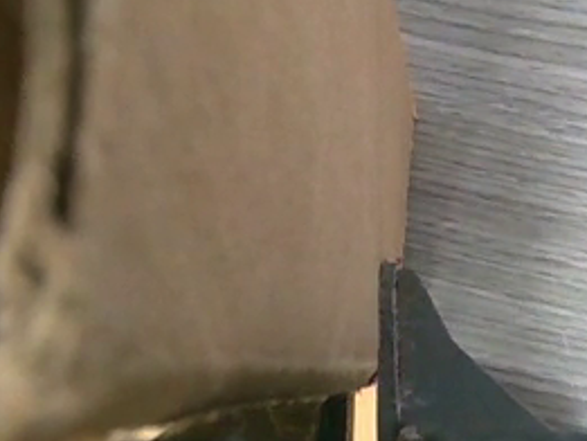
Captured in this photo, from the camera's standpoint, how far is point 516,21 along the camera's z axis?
0.19 m

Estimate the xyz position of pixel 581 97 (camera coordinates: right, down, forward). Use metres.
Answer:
(0.064, -0.027, 0.191)

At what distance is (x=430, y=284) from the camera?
20.6cm

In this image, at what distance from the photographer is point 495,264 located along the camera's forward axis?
0.658ft

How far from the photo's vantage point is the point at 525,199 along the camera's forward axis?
0.20m

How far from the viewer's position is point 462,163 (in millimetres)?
201

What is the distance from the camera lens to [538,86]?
0.19 meters

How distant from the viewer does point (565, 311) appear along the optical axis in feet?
0.64

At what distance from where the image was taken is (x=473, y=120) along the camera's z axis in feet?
0.65

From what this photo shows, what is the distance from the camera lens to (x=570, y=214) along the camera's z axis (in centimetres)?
19.4

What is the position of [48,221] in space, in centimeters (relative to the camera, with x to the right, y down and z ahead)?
(-1.5, 0.0, 5.8)
